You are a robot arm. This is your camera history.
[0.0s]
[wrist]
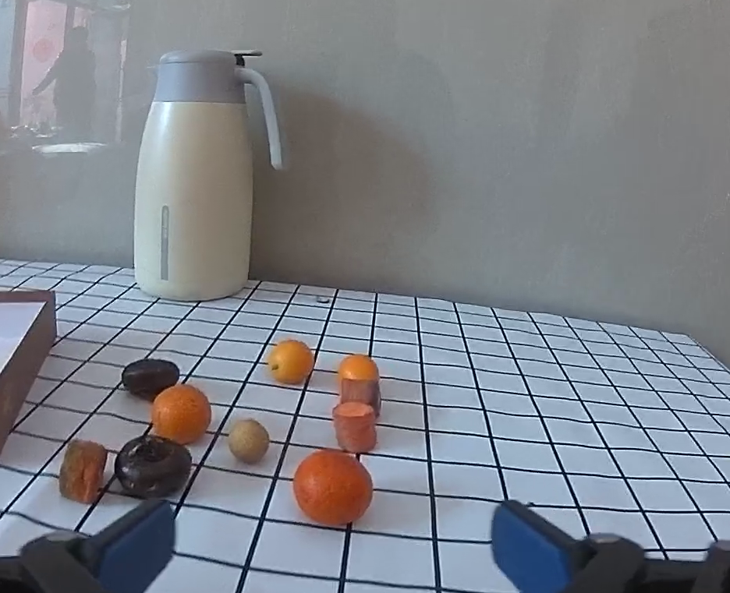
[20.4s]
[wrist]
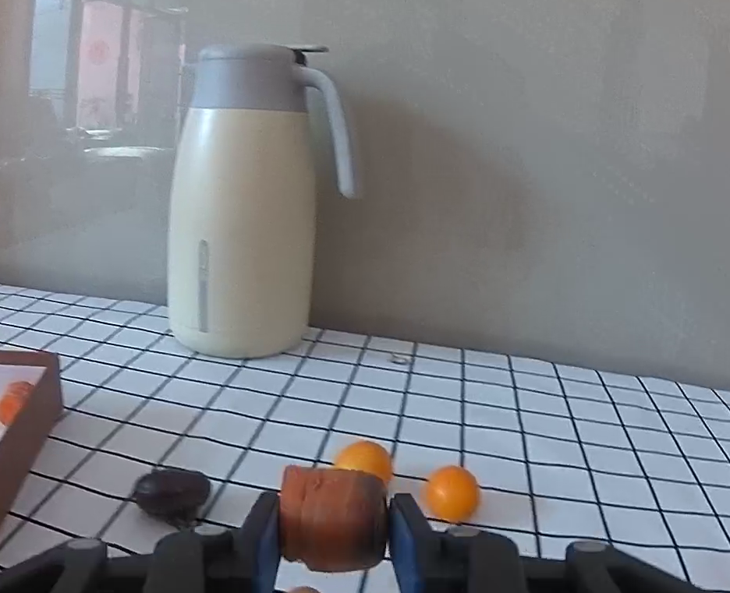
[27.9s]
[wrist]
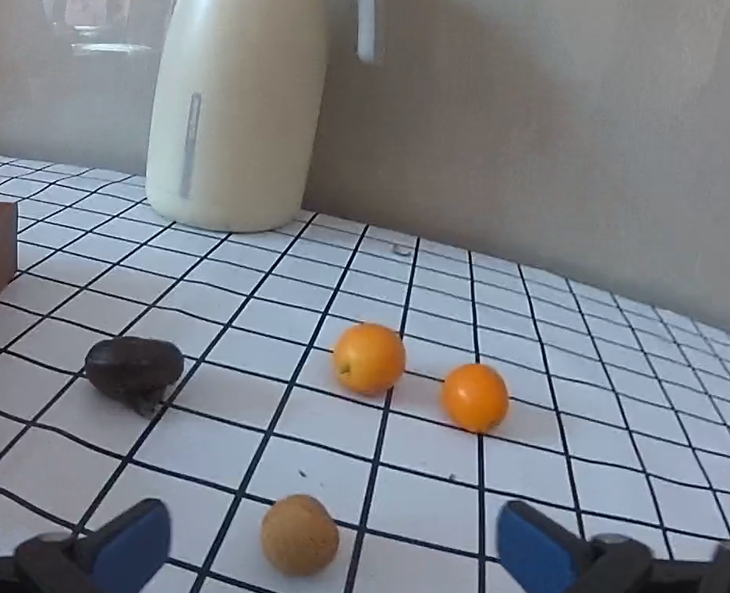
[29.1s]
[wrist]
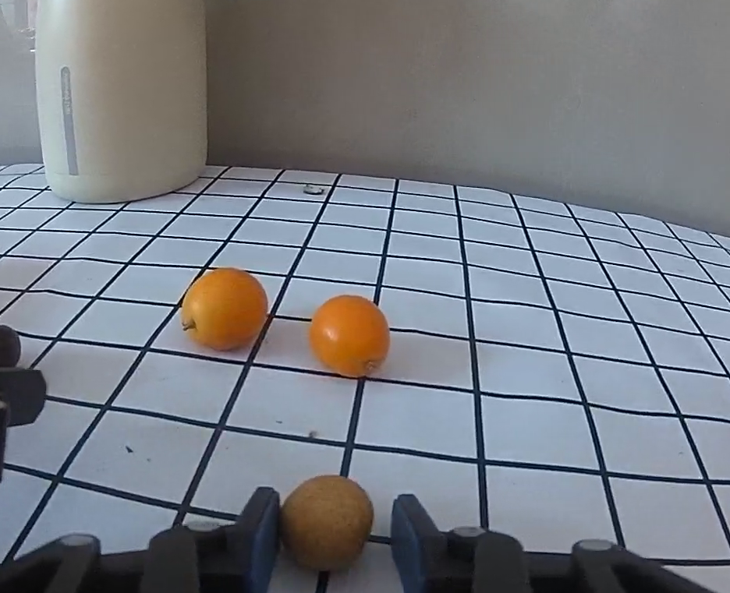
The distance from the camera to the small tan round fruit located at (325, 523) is 12.6 cm.
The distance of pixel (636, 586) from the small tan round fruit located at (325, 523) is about 7.4 cm.
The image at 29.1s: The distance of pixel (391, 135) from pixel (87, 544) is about 44.5 cm.
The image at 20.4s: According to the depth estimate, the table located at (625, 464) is 39.1 cm from the camera.
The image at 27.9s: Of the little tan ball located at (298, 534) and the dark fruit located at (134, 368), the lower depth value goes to the little tan ball.
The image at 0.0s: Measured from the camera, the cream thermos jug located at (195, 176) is 57.5 cm away.
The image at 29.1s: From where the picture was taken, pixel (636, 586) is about 7.4 cm away.
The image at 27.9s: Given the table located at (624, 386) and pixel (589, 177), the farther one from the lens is pixel (589, 177).
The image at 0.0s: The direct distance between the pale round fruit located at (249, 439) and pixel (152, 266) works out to 33.1 cm.
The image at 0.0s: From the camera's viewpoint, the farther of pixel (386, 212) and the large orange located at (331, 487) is pixel (386, 212).
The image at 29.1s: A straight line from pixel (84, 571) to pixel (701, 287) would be 39.8 cm long.
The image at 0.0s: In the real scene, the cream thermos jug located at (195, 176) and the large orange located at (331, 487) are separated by 39.8 cm, point to point.
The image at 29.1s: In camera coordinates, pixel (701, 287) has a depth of 35.5 cm.
